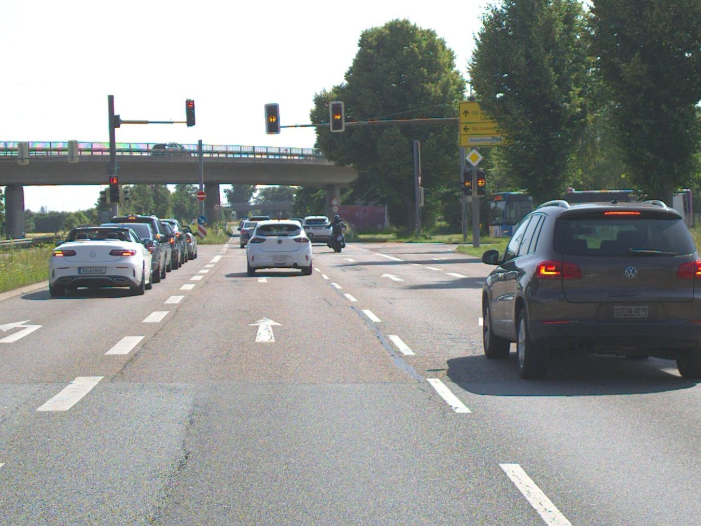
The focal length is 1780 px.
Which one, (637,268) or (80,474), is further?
(637,268)

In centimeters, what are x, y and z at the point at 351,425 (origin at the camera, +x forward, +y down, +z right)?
(1332, 121, 1)

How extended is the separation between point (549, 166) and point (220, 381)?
49543 millimetres

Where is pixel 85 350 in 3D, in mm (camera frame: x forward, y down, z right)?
(20662, 1017, -3092)

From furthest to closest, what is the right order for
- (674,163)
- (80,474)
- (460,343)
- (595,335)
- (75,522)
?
1. (674,163)
2. (460,343)
3. (595,335)
4. (80,474)
5. (75,522)

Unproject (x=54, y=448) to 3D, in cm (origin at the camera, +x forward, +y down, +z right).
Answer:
(1178, 122, -197)

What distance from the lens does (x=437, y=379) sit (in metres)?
17.2

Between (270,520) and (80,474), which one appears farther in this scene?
(80,474)

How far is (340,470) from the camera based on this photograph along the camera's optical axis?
35.6 feet

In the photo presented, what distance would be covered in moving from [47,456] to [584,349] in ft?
18.6

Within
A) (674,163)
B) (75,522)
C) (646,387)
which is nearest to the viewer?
(75,522)

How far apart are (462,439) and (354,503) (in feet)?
9.14

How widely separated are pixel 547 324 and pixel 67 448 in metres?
5.56

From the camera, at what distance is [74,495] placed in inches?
389

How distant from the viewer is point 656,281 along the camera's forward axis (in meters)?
15.2

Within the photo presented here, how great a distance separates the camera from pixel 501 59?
6505cm

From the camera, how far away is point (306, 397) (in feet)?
50.6

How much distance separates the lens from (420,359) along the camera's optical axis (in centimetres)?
1963

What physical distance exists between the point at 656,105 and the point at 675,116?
0.86 metres

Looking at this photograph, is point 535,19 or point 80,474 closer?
point 80,474

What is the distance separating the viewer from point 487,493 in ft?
32.8

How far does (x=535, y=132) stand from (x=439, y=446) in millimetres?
52750

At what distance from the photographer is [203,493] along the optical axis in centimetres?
993
